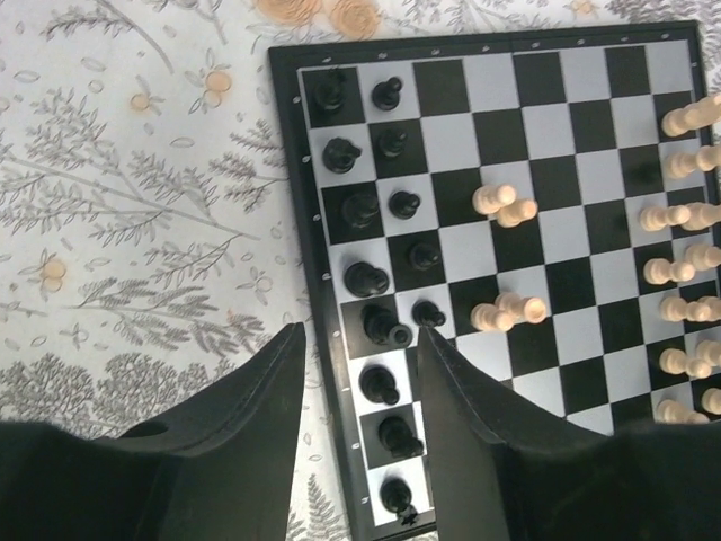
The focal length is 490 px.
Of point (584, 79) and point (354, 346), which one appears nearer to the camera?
point (354, 346)

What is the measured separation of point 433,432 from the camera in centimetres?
11.3

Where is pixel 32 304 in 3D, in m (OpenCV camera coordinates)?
(-0.167, 0.018, 0.247)

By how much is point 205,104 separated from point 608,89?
0.243 metres

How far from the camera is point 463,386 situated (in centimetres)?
9.5

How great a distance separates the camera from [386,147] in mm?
261

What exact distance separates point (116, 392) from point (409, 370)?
0.157 meters

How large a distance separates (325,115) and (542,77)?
5.34 inches

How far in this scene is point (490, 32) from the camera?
11.15 inches

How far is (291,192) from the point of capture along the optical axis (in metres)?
0.274

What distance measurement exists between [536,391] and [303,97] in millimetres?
217

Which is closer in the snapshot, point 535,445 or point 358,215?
point 535,445

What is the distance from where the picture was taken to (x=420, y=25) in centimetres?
29.0

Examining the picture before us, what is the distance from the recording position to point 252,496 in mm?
80

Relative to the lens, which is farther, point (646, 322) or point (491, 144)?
point (646, 322)

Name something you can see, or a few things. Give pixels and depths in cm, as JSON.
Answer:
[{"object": "board", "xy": [295, 169], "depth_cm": 25.8}]

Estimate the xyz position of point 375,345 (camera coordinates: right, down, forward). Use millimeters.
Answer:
(9, 41, 268)

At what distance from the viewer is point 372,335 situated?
26.1 centimetres
